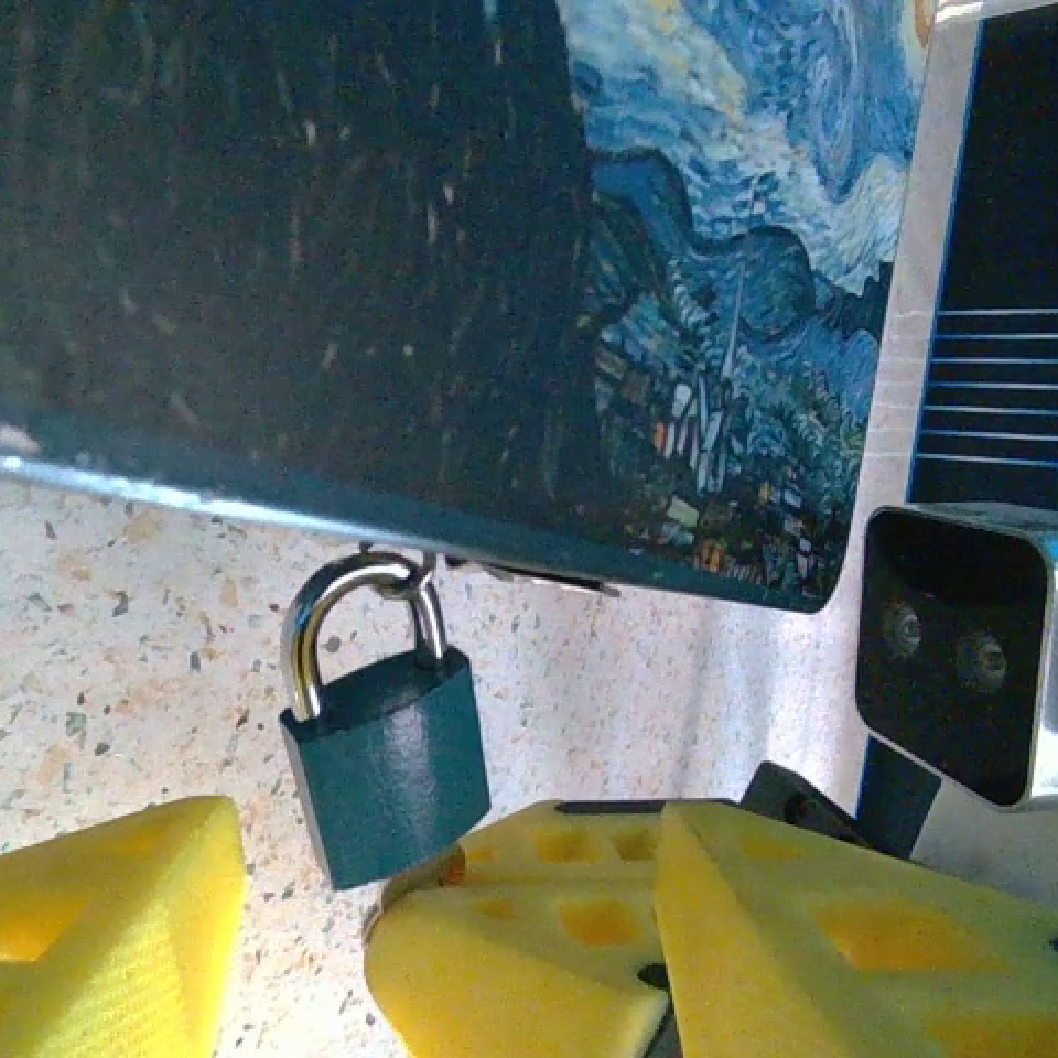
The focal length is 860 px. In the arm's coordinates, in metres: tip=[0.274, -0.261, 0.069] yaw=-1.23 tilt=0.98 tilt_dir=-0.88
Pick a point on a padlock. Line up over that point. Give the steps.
Padlock: at (380, 739)
Where the gripper would land: (367, 811)
Gap right in the picture ≈ 0.000 m
Gap up in the picture ≈ 0.009 m
Picture right, in the arm's axes = (cos(yaw), sin(yaw)) = (cos(-1.23), sin(-1.23)) = (0.334, -0.942)
Picture up, in the arm's axes = (-sin(yaw), cos(yaw)) = (0.942, 0.334)
Move = gap right · picture right + gap up · picture up = 0.000 · (0.334, -0.942) + 0.009 · (0.942, 0.334) = (0.008, 0.003) m
New position = tip + move = (0.274, -0.261) + (0.008, 0.003) = (0.282, -0.258) m
Length of the move = √(0.008² + 0.003²) = 0.009 m
Lined up before the move (within 0.02 m)? 0.009 < 0.02, so yes
